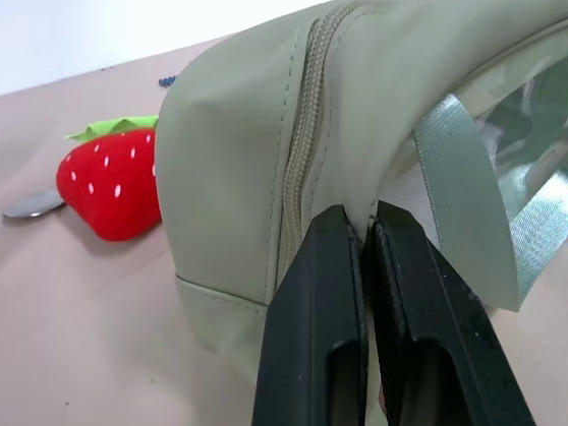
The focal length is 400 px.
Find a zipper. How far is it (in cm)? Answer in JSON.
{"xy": [308, 113], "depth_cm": 9.9}
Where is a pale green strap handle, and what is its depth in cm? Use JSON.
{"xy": [499, 255], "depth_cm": 11.5}
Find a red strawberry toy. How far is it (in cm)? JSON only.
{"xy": [105, 178], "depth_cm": 25.3}
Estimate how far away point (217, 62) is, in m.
0.116
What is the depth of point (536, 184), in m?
0.197
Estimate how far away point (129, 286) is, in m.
0.242
